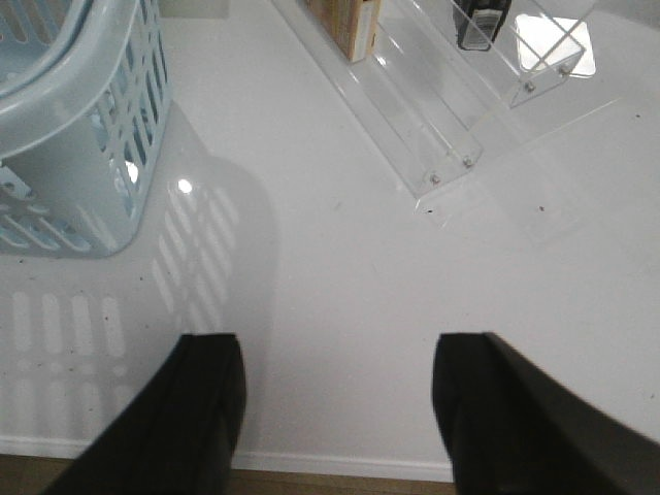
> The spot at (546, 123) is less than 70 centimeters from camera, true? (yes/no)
Yes
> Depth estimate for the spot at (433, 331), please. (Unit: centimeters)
Looks like 34.8 centimeters.
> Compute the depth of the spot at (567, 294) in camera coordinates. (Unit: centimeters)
I'd say 36.7 centimeters.
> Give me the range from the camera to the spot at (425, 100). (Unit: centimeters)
Roughly 44.0 centimeters.
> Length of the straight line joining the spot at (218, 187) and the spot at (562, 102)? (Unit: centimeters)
About 30.6 centimeters apart.
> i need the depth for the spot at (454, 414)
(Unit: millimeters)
About 97 millimeters.
